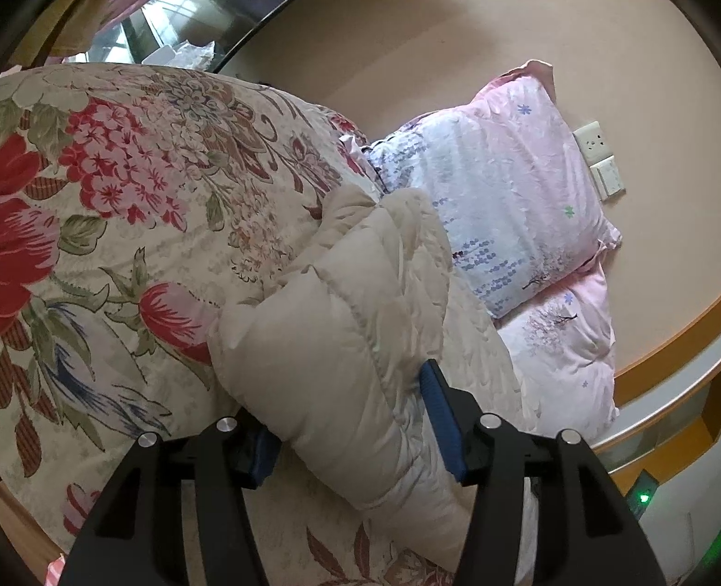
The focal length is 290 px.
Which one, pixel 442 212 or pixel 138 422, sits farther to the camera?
pixel 442 212

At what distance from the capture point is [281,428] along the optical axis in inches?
3.12

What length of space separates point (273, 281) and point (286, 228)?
0.167 feet

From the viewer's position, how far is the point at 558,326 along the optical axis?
475 mm

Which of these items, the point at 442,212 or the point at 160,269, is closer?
the point at 160,269

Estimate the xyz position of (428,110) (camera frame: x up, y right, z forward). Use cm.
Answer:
(38.2, 14.3, 49.8)

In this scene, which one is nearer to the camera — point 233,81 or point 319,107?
point 233,81

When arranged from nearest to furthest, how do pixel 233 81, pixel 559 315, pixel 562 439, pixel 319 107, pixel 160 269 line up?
1. pixel 562 439
2. pixel 160 269
3. pixel 233 81
4. pixel 319 107
5. pixel 559 315

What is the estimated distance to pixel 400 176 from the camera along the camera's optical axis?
1.402ft

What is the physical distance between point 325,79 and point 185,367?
2.217 ft

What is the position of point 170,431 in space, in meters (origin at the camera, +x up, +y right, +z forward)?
(-0.047, -0.065, 0.073)

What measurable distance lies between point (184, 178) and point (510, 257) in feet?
1.532

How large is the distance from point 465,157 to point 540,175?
143 millimetres

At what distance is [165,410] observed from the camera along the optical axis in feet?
0.246

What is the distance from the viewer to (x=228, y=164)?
153 mm

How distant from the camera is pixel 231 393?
7.9cm

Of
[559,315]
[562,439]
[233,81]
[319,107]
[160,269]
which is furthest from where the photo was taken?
[559,315]

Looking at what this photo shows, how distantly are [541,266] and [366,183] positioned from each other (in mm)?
340

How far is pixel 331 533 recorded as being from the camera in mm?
103

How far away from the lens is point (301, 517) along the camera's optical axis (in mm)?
97

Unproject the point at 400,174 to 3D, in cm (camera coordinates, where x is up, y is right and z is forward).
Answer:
(19.0, 6.4, 42.5)

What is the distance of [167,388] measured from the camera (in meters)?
0.079

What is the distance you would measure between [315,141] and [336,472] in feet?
1.083
